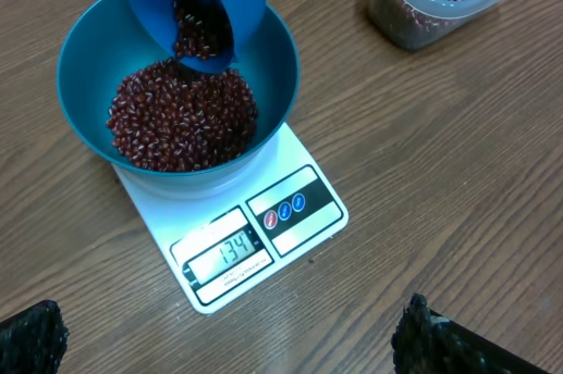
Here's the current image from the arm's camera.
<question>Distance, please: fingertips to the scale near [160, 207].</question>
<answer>About 21.2 cm straight-line.</answer>
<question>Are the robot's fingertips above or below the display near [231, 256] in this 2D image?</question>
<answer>In the 2D image, the robot's fingertips are below the display near [231, 256].</answer>
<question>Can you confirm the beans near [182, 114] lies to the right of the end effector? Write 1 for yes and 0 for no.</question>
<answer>0</answer>
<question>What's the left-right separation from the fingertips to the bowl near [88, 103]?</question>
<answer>11.3 cm to the left to line up with the bowl near [88, 103].</answer>
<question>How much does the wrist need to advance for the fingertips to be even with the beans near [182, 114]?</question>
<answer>20.8 cm or so.</answer>
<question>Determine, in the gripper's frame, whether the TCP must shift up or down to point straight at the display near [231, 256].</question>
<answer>To aim directly at the display near [231, 256], the end effector must shift, in its own frame, down.</answer>
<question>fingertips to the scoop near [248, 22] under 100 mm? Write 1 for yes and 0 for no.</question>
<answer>0</answer>
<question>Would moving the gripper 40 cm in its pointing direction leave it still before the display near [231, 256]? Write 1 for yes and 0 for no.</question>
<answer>0</answer>
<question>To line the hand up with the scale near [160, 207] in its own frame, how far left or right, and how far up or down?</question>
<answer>In the tool frame, pointing the fingers straight at the scale near [160, 207] calls for a shift of 6.4 cm to the left and 6.6 cm down.</answer>
